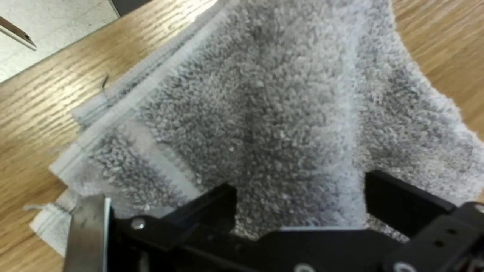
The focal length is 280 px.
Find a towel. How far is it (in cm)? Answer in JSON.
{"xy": [295, 95], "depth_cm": 11.4}
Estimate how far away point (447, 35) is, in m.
0.158
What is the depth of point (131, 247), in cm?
8.4
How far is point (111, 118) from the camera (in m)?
0.123
